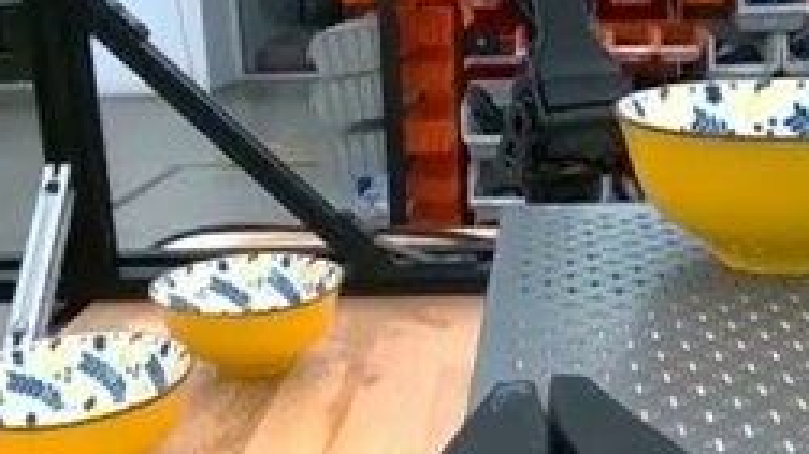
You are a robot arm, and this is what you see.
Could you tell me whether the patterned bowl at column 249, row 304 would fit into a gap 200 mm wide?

Yes

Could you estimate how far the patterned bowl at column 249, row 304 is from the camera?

I'd say 27 in.

